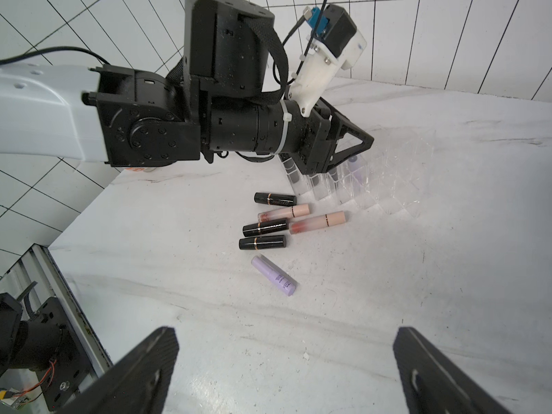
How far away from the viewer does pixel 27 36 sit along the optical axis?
1.585 ft

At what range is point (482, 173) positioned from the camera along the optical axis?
33.9cm

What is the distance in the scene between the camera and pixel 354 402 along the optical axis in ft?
0.86

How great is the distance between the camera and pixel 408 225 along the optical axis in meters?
0.34

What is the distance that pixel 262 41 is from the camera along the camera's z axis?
0.601 feet

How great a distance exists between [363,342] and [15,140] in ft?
1.22

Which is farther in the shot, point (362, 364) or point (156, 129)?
point (362, 364)

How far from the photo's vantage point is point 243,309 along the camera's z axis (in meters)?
0.36

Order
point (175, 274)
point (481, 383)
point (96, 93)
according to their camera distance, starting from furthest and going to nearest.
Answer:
point (175, 274) > point (481, 383) > point (96, 93)

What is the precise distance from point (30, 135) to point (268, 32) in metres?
0.18

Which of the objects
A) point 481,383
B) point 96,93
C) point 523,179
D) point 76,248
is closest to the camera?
point 96,93

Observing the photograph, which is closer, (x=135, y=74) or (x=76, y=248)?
(x=135, y=74)

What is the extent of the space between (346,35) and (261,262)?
0.29m

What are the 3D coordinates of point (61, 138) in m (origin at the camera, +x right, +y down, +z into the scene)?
(-0.155, -0.046, 0.174)

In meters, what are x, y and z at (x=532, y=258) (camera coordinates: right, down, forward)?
(0.314, 0.059, 0.270)

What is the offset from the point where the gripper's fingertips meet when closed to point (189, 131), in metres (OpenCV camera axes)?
(-0.077, -0.109, 0.101)

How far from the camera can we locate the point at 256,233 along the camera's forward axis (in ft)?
1.32

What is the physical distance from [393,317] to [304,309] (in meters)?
0.12

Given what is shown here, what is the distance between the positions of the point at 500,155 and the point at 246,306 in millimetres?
451

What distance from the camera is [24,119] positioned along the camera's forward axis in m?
0.16

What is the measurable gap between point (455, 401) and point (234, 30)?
0.22m

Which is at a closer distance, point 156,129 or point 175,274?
point 156,129

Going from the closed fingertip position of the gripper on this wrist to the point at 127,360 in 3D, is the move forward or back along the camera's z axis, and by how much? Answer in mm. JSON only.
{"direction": "back", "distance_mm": 20}

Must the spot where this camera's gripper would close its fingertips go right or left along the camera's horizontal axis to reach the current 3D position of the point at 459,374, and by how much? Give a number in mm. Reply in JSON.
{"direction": "right", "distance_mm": 50}

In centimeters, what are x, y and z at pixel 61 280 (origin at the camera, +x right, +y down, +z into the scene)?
(-46.6, 14.9, 52.5)

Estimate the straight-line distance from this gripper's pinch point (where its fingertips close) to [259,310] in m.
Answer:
0.27

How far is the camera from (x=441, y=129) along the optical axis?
401 millimetres
